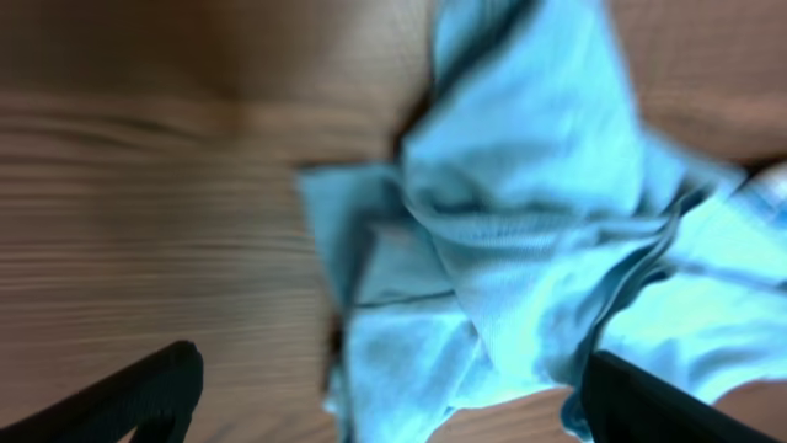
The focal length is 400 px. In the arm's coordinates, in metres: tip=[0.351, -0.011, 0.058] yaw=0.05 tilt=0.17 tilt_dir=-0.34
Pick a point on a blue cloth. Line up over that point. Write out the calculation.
Blue cloth: at (550, 240)
Going straight down, the gripper lands at: (365, 225)
Error right in the image ≈ 0.071 m
Error up in the image ≈ -0.007 m
Image right, in the arm's axes = (cos(yaw), sin(yaw)) = (cos(0.05), sin(0.05)) = (0.999, 0.050)
Image up, in the arm's axes = (-sin(yaw), cos(yaw)) = (-0.050, 0.999)
Move = error right · image right + error up · image up = 0.071 · (0.999, 0.050) + (-0.007) · (-0.050, 0.999) = (0.071, -0.003) m
Goal = tip + move = (0.351, -0.011) + (0.071, -0.003) = (0.422, -0.014) m
Length of the move = √(0.071² + (-0.003)²) = 0.071 m
Lined up before the move (within 0.02 m)? 0.071 ≥ 0.02, so no
